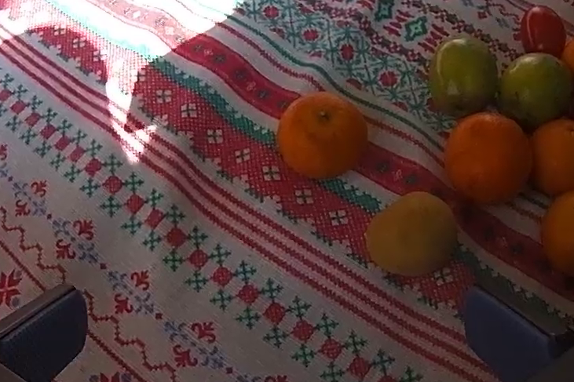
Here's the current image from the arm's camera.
<question>Any idea how wide the yellow-green fruit @ <410, 238> is?</question>
<answer>about 3.1 cm</answer>
<question>distance from camera to the orange @ <488, 149>?</question>
<answer>about 19.3 cm</answer>
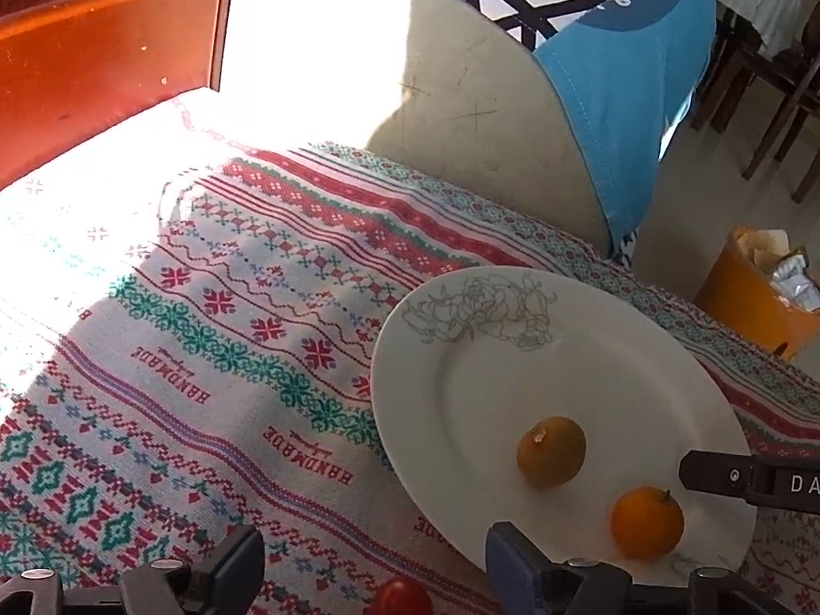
<question>Any idea how wide the brown fruit @ <554, 446> is?</question>
<answer>about 2.9 cm</answer>
<question>distance from camera to the orange bin @ <738, 296>?</question>
<answer>about 67.1 cm</answer>
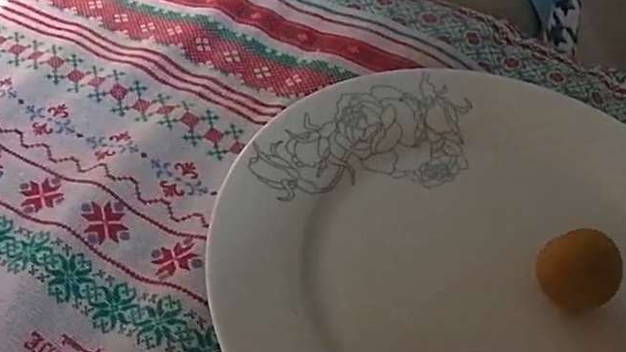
<question>distance from camera to the white plate @ <380, 226>?</question>
<answer>about 24.8 cm</answer>
